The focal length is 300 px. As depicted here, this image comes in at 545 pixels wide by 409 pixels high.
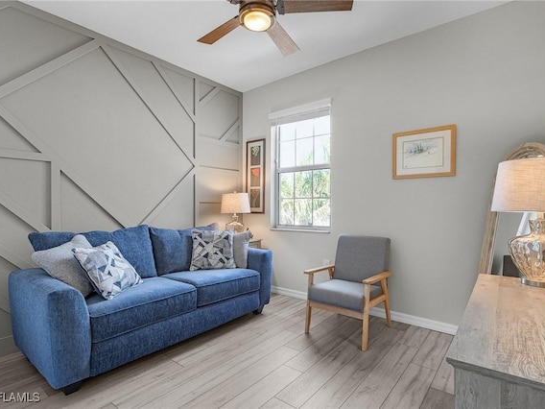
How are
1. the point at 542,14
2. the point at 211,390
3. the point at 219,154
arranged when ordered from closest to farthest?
the point at 211,390
the point at 542,14
the point at 219,154

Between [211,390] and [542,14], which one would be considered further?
[542,14]

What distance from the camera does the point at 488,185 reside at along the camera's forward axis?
8.22 ft

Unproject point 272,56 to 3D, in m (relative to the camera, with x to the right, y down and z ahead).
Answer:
(0.00, -1.69, 3.41)

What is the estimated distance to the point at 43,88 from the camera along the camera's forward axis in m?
2.66

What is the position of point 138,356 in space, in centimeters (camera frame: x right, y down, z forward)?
(-97, 111, 221)

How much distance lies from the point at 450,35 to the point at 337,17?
3.48ft

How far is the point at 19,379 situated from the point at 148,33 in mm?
3048

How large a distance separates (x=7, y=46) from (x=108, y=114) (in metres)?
0.86

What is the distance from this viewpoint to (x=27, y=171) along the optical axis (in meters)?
2.56

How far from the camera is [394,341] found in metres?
2.56

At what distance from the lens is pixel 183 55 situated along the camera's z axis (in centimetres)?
339

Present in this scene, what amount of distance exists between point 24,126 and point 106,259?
1.36 metres

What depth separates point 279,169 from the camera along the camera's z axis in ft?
13.5

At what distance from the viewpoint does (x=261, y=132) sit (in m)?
4.23

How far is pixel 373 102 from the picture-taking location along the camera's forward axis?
318 cm

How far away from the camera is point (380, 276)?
269cm

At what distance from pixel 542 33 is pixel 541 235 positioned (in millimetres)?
1812

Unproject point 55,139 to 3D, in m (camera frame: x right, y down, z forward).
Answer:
(-1.92, -0.58, 2.72)

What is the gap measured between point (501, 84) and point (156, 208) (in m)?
3.56

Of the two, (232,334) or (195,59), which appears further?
(195,59)

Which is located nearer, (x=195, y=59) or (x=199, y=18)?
(x=199, y=18)

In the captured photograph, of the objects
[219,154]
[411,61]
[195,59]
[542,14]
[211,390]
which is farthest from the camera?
[219,154]
